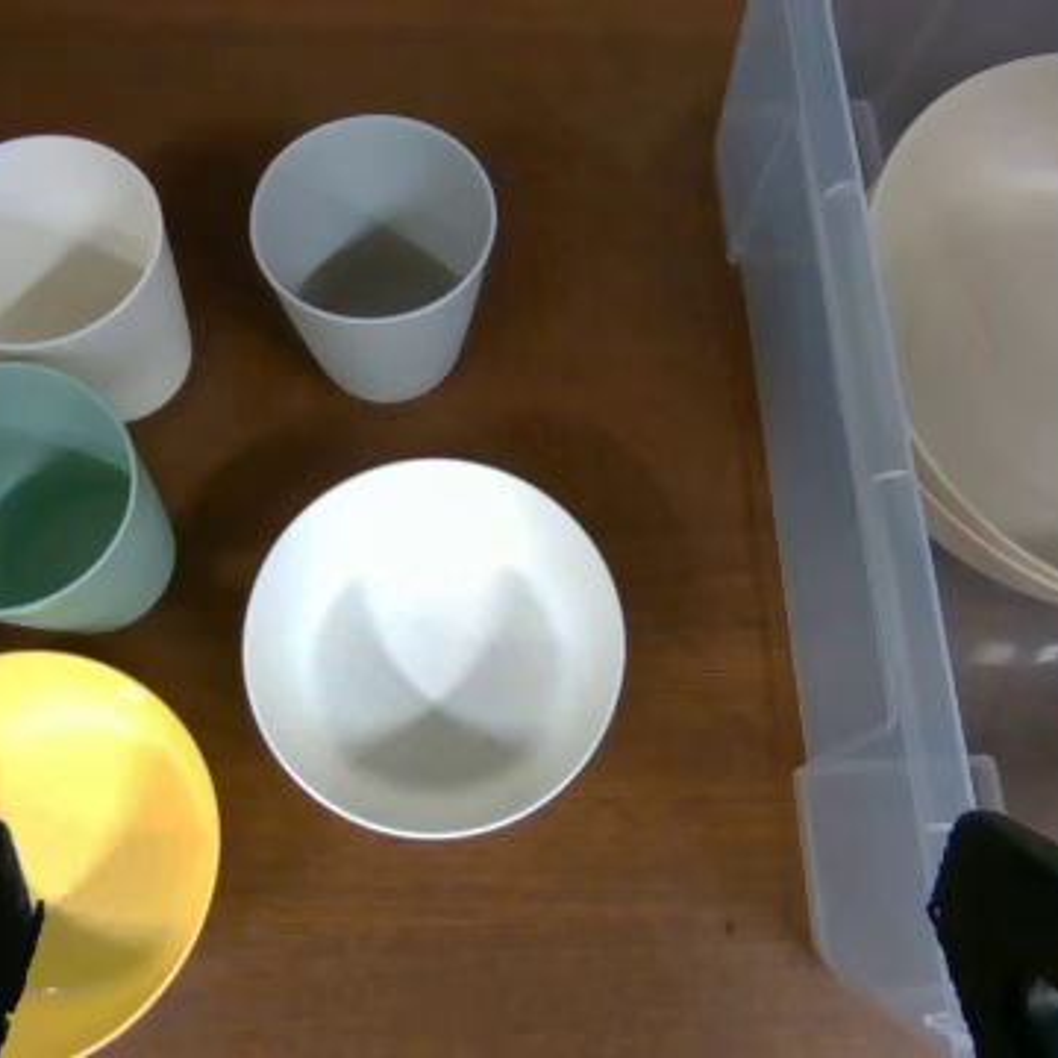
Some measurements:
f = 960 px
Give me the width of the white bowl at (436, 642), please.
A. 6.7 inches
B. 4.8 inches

B. 4.8 inches

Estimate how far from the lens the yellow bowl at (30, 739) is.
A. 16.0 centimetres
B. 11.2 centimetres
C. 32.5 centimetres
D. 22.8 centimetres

C. 32.5 centimetres

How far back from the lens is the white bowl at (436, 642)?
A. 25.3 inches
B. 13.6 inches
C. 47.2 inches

B. 13.6 inches

